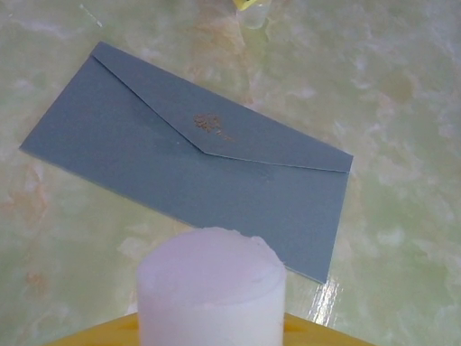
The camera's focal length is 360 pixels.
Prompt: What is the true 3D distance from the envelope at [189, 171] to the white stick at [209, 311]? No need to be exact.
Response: Approximately 0.20 meters.

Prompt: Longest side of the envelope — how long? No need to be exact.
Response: Approximately 0.22 meters.

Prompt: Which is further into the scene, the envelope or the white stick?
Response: The envelope.

